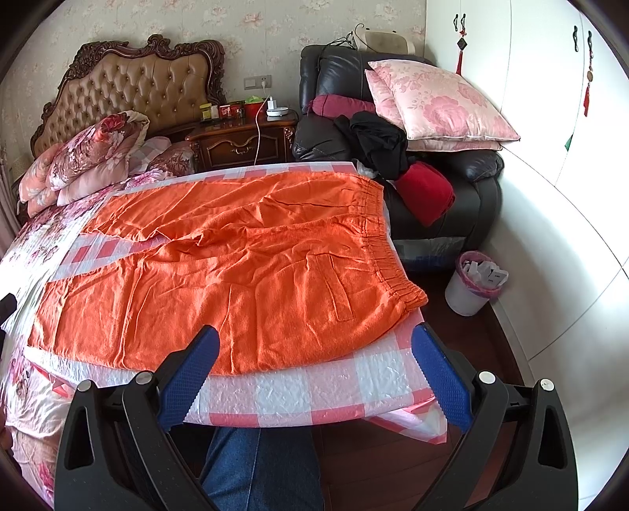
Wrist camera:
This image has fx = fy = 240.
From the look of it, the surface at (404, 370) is 0.236m from the camera.
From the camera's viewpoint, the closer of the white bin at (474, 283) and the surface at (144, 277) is the surface at (144, 277).
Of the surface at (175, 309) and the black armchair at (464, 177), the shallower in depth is the surface at (175, 309).
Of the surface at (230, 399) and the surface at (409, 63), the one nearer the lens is the surface at (230, 399).
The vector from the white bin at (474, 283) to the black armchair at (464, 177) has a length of 0.422m.
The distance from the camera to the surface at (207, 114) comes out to 1.101m.
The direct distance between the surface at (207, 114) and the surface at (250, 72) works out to 0.375m.
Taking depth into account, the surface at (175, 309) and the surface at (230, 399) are 0.147m apart.
